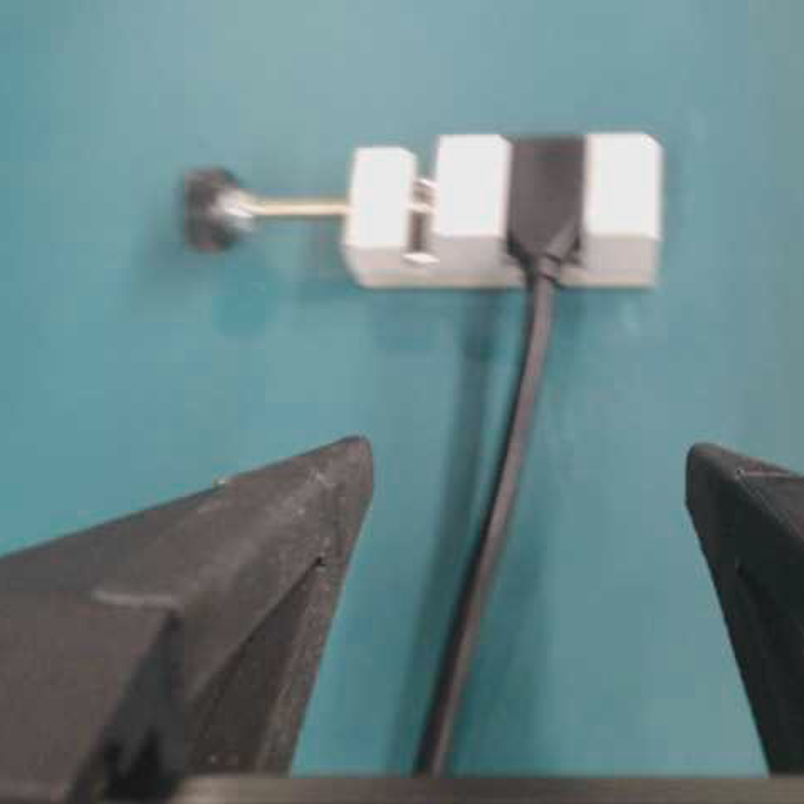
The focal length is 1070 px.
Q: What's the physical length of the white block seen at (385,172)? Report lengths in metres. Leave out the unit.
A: 0.030
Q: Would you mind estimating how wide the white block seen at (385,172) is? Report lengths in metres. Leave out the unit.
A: 0.013
